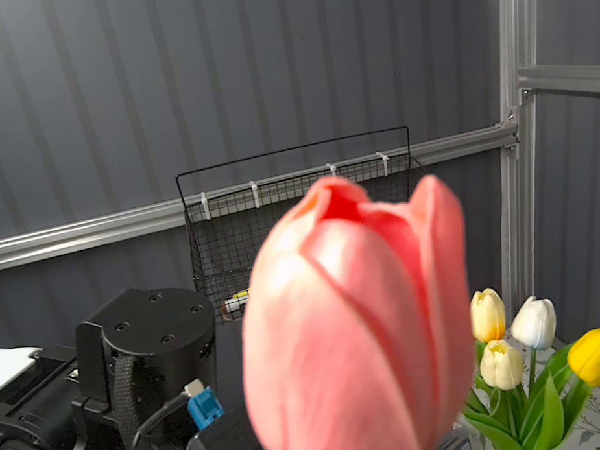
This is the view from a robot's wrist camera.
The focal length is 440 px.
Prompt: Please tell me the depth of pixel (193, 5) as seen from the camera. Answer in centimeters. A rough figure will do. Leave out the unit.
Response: 60

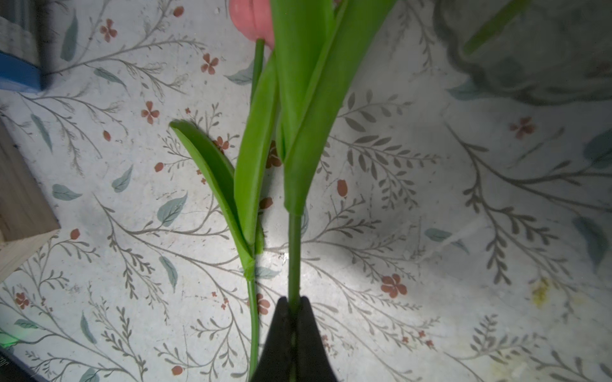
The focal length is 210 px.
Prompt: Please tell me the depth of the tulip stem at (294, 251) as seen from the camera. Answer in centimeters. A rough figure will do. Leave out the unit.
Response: 8

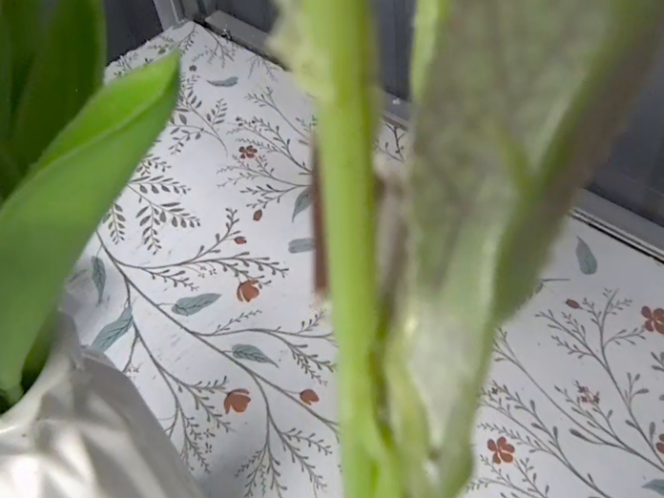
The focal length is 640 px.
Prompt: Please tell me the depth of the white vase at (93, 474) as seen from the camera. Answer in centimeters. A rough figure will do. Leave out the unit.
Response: 20

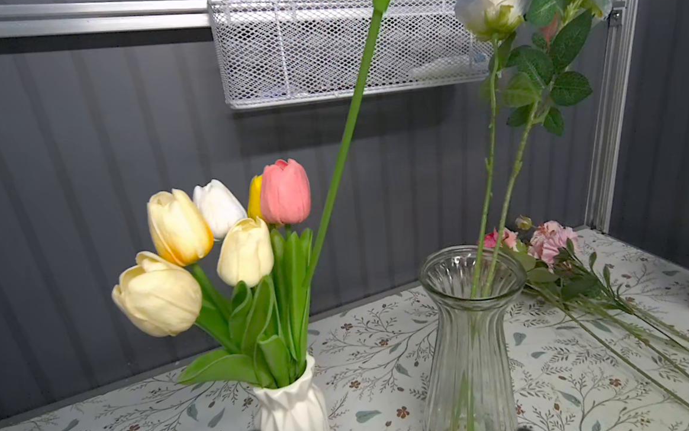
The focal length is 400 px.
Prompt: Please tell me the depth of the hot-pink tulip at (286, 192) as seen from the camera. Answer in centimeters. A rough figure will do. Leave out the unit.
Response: 28

